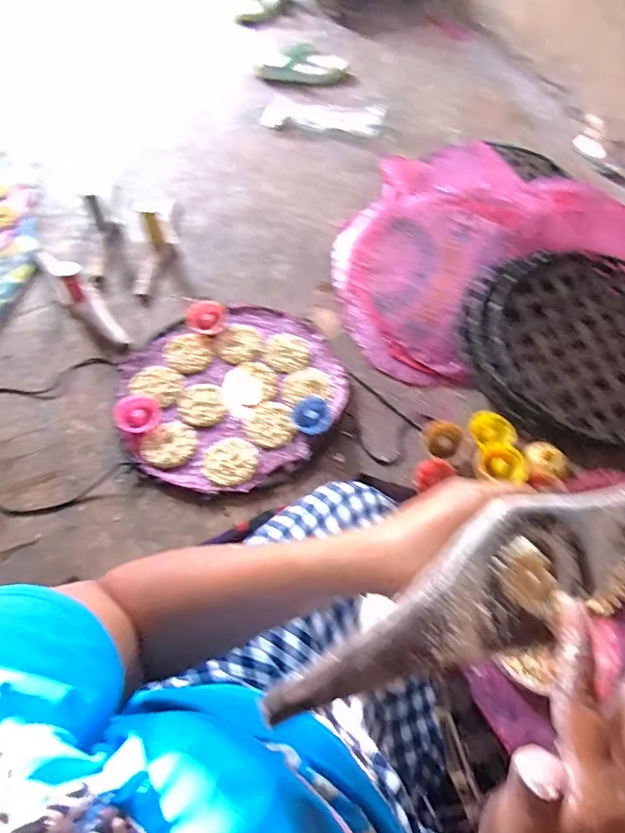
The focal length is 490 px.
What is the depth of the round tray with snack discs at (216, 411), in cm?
78.8
